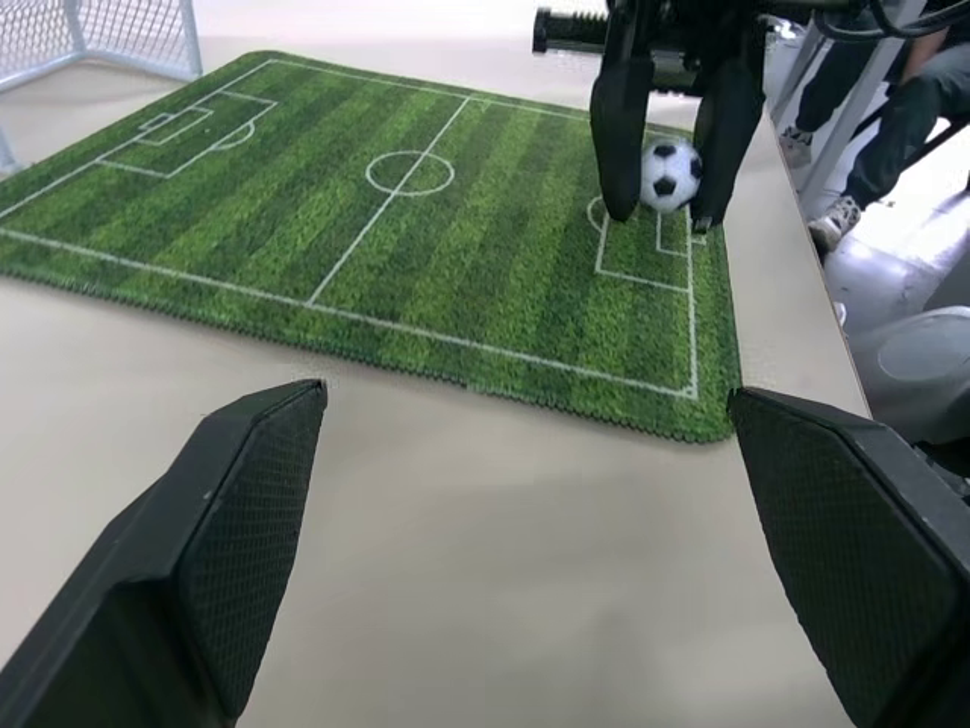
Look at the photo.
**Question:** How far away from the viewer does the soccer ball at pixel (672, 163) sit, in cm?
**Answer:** Roughly 20.1cm.

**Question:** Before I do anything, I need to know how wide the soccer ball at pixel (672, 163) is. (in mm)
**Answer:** Close to 20mm.

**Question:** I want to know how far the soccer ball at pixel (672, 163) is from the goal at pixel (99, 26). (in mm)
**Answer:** Best guess: 290mm.

